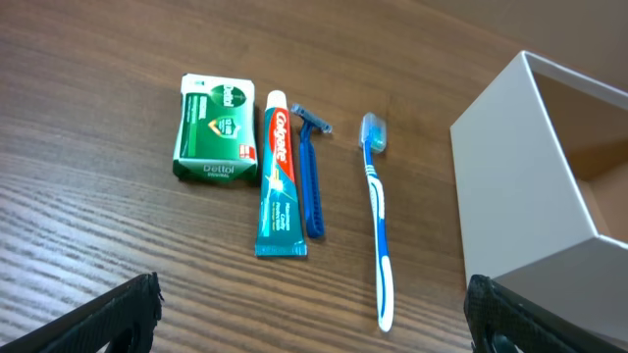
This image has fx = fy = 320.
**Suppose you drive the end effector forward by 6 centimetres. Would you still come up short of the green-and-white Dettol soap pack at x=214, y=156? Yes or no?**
yes

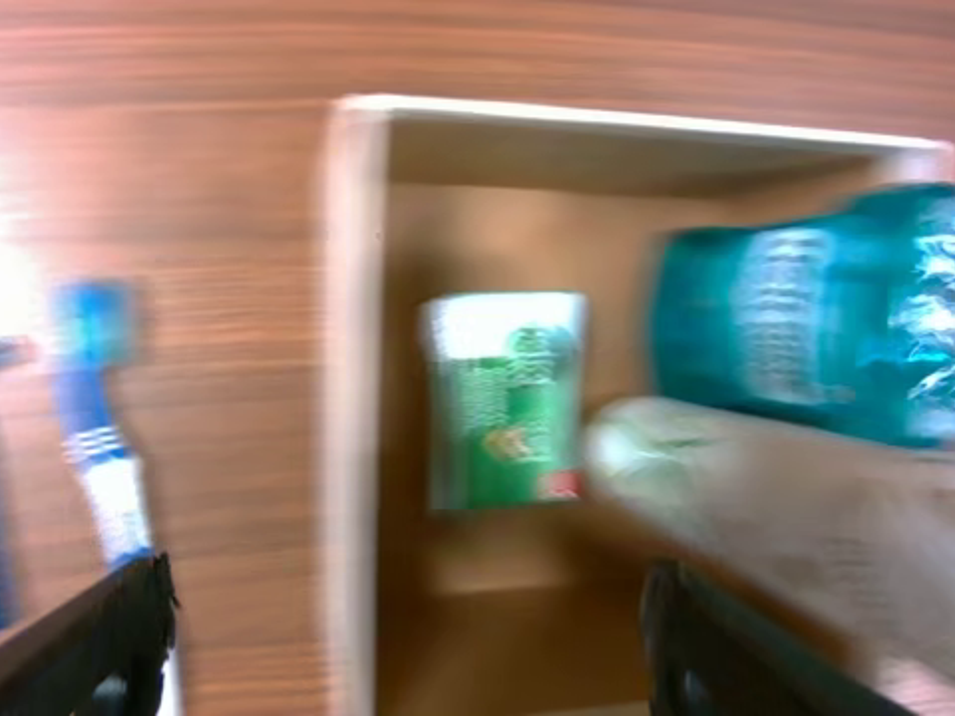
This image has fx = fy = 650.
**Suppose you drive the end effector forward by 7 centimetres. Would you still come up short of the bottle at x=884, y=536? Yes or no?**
no

